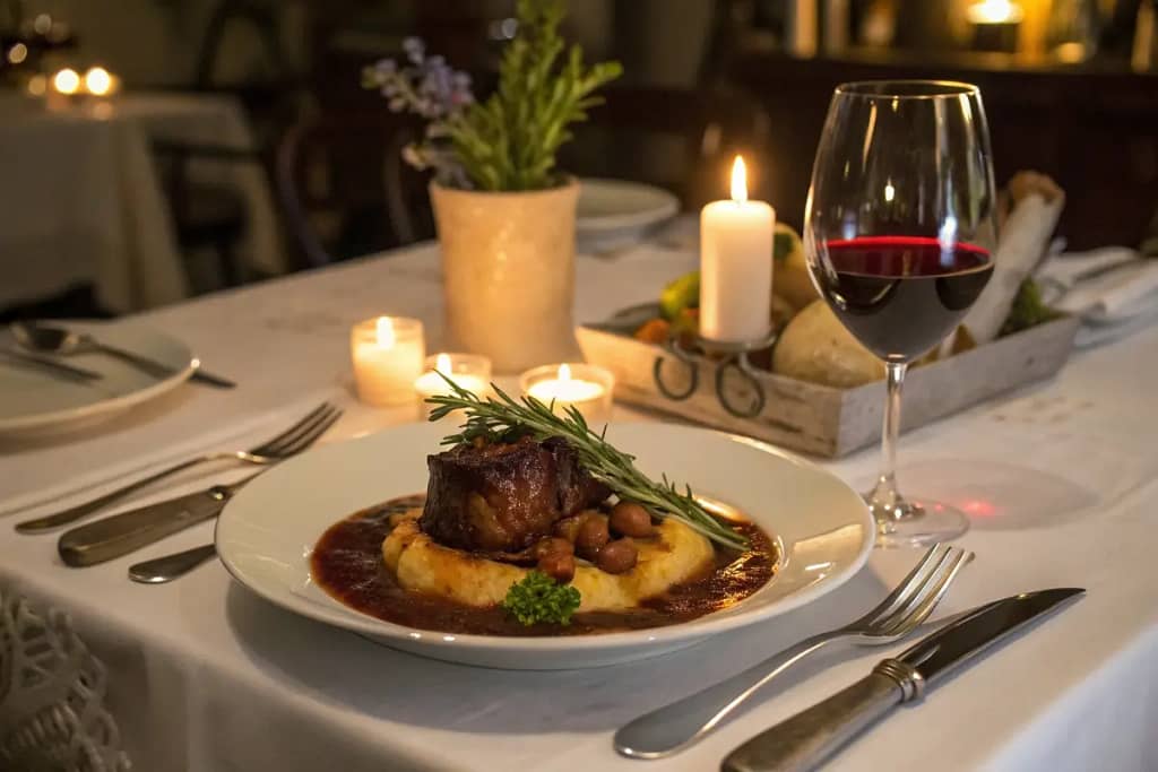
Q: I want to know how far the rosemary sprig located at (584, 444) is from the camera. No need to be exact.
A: ~33 inches
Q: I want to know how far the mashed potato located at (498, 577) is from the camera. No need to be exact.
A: ~31 inches
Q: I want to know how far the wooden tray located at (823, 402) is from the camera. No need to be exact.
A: ~40 inches
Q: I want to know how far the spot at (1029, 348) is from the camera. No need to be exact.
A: ~45 inches
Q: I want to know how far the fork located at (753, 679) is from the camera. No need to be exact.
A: ~30 inches
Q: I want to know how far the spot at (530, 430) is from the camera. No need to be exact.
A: ~33 inches
